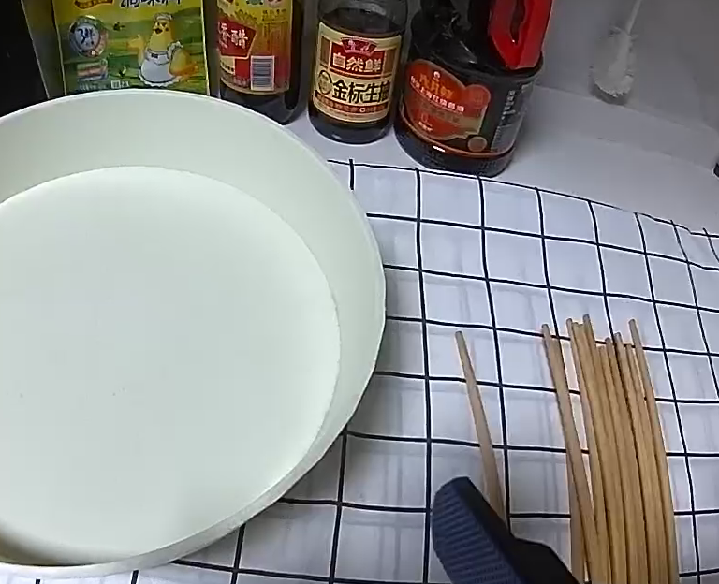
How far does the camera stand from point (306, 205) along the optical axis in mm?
321

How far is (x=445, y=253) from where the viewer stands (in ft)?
1.26

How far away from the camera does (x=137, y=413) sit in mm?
256

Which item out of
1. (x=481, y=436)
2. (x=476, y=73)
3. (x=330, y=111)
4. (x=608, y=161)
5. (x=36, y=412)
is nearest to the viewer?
(x=36, y=412)

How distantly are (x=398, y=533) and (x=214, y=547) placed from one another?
0.09 m

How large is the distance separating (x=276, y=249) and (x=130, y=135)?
0.12 m

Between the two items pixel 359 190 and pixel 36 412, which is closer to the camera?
pixel 36 412

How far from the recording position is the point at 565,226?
402 millimetres

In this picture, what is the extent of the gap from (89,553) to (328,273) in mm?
192

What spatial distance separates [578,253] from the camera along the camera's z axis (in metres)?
0.40

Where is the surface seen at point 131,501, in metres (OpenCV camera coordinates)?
(-0.099, 0.095, 0.230)

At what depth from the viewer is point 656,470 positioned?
1.030ft

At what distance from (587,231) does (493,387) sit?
15.4cm

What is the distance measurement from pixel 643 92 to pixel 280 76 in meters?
0.35

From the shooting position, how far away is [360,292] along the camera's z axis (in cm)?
27.5

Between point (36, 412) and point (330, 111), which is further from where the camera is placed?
point (330, 111)

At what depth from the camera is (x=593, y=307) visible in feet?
1.25

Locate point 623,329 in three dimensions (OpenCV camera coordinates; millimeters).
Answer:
(189, 23, 375)

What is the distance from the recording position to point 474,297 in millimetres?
366

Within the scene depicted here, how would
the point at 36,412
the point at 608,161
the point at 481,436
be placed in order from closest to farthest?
1. the point at 36,412
2. the point at 481,436
3. the point at 608,161

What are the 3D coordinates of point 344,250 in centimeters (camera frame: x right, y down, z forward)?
(-0.7, -2.1, 29.5)

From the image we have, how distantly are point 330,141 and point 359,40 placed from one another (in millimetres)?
95

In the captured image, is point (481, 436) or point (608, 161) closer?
point (481, 436)
